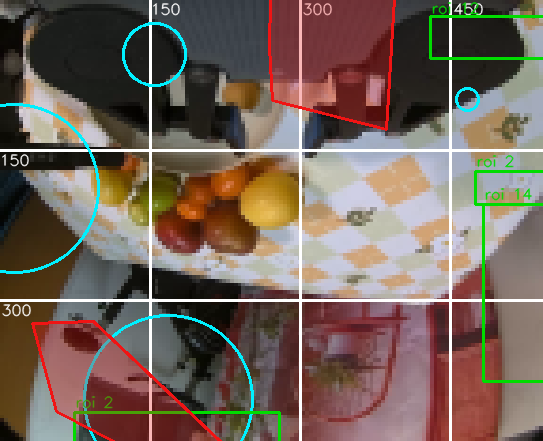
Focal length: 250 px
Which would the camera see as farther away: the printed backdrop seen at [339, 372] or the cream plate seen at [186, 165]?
The printed backdrop.
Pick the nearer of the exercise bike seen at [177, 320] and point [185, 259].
Point [185, 259].
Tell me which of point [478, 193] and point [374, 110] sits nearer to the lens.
Point [374, 110].
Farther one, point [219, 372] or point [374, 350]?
Point [219, 372].
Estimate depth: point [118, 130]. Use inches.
8.4 inches.
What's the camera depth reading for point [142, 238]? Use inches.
17.3 inches.
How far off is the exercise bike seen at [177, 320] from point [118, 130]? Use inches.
49.1 inches.
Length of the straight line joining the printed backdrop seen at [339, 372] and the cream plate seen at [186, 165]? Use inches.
32.8 inches.
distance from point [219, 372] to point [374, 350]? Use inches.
38.8 inches.
